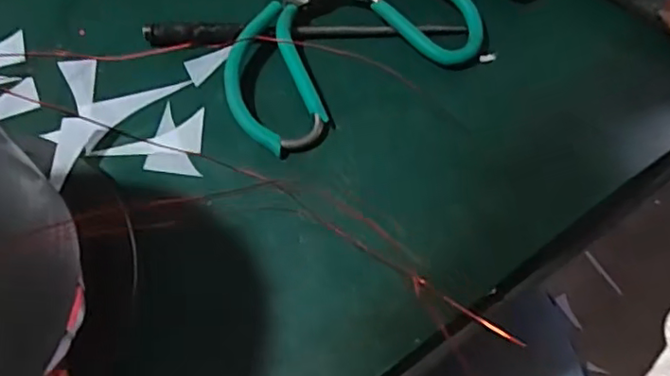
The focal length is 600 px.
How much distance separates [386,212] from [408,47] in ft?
0.368

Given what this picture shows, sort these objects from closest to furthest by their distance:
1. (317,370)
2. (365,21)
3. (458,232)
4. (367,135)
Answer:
(317,370), (458,232), (367,135), (365,21)

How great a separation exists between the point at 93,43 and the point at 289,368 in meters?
0.240

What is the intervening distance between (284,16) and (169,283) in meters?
0.174

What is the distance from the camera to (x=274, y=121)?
34.0cm

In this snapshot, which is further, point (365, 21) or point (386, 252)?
point (365, 21)

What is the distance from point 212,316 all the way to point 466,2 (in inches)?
9.52

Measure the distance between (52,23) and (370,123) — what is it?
0.217 metres

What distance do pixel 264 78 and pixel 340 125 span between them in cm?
5.6

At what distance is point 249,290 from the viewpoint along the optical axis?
0.974ft

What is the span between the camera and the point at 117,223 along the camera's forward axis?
0.300m

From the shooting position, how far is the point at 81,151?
32.3cm

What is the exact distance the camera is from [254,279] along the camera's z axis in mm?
299

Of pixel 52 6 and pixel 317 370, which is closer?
pixel 317 370

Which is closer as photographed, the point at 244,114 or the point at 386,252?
the point at 386,252

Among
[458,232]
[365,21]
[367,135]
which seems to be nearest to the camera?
[458,232]

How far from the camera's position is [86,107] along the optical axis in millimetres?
349

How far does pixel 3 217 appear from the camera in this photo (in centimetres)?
21.2

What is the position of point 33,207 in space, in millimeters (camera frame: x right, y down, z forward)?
(-114, 7, 226)

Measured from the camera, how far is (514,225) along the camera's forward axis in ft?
0.988

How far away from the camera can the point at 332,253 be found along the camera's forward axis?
30.6 centimetres

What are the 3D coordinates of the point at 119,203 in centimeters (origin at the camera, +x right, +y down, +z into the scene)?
(-11.1, 0.8, 30.8)

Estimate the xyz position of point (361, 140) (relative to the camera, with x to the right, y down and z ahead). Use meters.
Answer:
(0.015, -0.027, 0.337)
